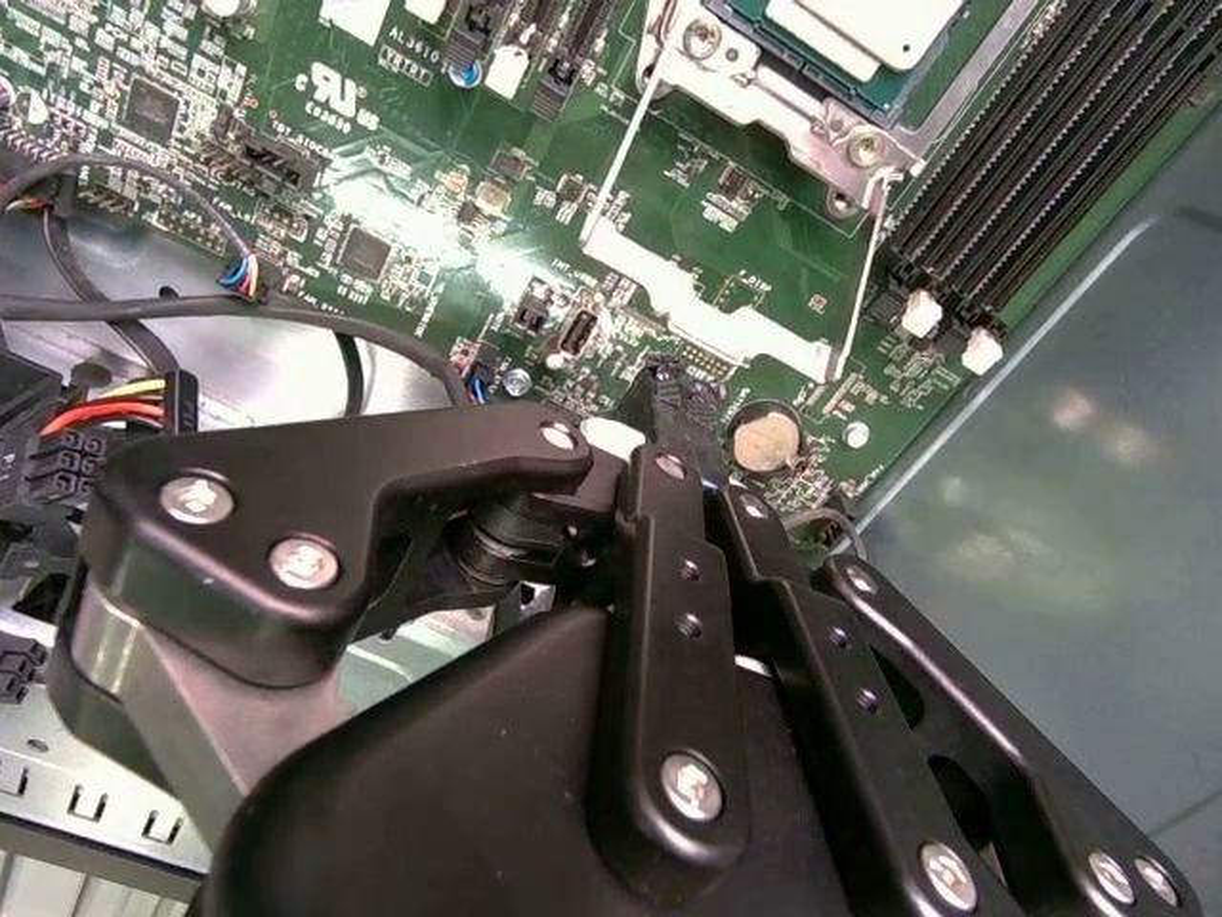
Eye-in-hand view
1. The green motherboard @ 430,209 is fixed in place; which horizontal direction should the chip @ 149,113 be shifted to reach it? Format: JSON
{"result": "right"}
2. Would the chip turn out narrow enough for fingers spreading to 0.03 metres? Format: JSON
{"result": true}
